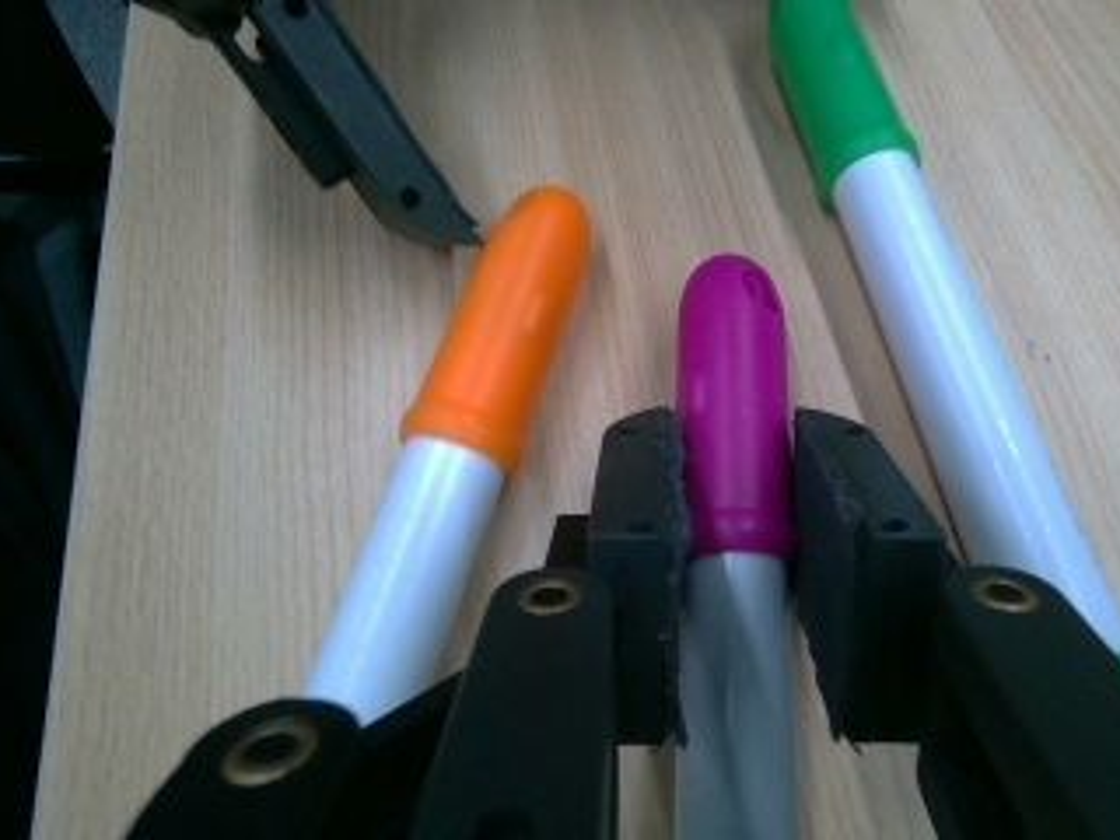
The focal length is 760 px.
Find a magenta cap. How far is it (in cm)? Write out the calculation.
Position in the image: (729, 320)
Endpoints: (681, 407), (789, 404)
Apparent size = sqrt((789 - 681)^2 + (407 - 404)^2) = 108 px
Real size: about 1.3 cm
Distance = focal length * real size / apparent size = 760 * 1.3 / 108 = 9.1 cm
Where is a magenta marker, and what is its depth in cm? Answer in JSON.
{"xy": [736, 761], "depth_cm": 7.7}
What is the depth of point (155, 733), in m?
0.101
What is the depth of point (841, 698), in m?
0.072
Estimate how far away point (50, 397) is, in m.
0.174
